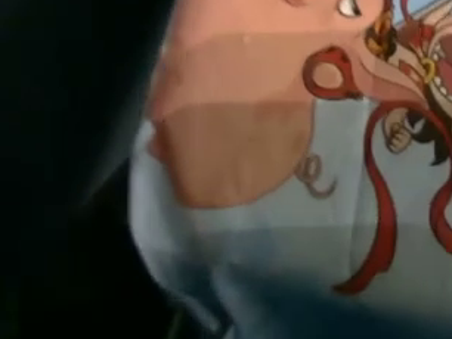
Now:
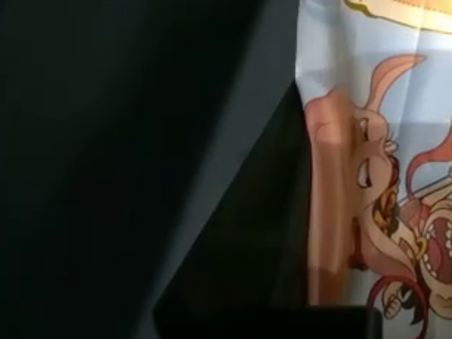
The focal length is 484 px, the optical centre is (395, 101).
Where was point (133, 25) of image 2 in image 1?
out of view
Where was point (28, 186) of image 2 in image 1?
out of view
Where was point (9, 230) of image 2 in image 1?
out of view
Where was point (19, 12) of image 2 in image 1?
out of view
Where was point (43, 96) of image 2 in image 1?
out of view
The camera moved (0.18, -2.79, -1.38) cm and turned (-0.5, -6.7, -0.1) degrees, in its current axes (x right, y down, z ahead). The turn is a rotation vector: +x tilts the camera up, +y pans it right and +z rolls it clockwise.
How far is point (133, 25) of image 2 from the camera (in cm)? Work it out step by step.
Same point in image 1: out of view, so can't triangulate
Depth ≈ 24.7 cm
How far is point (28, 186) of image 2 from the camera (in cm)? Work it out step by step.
Same point in image 1: out of view, so can't triangulate
Depth ≈ 22.1 cm
